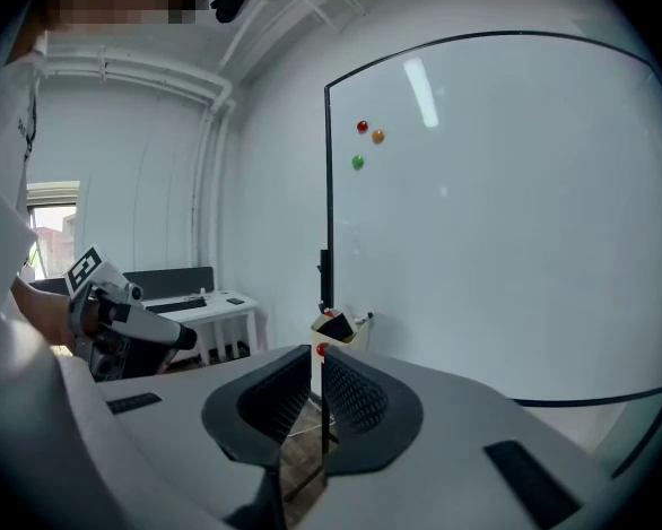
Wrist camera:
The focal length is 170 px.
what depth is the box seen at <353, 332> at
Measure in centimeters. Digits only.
34.3
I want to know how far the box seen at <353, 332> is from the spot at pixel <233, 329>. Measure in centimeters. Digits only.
169.5
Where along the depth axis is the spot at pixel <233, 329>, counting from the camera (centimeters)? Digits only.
155.7
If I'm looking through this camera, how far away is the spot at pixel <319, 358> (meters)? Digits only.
0.384
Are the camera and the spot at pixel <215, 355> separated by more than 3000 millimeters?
No.
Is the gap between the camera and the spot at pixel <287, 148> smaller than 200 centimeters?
Yes.
